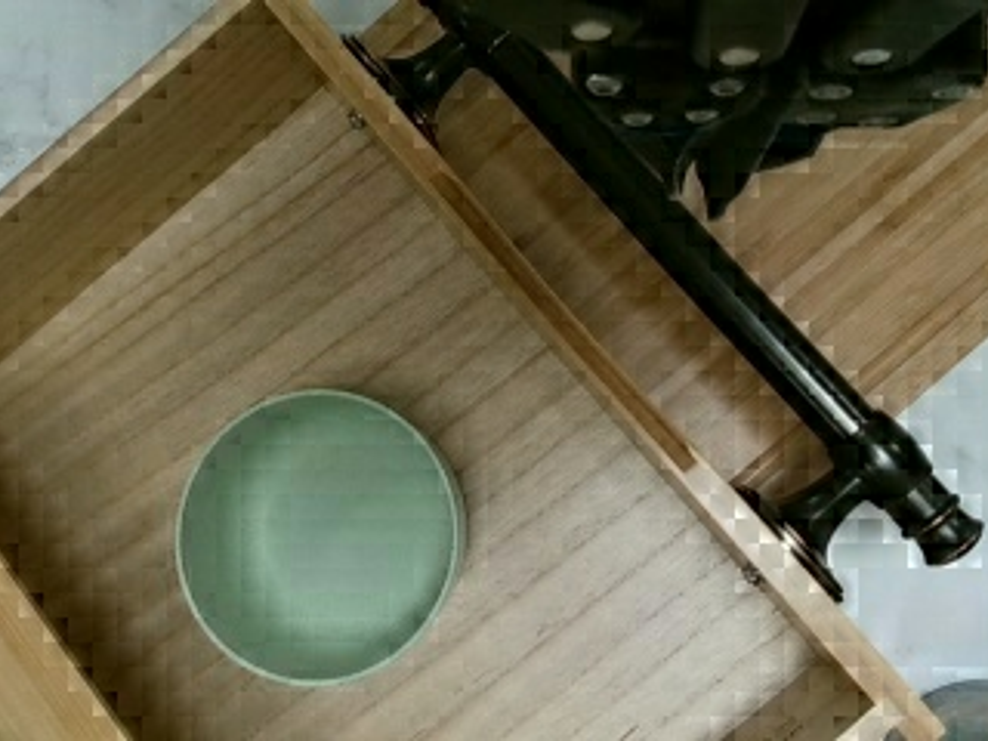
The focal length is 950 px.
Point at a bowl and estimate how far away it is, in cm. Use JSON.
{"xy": [319, 535], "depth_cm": 41.8}
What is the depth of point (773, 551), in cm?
32.5
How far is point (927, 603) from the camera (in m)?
0.430
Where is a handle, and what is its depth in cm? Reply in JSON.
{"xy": [711, 285], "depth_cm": 36.1}
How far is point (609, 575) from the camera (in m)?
0.418
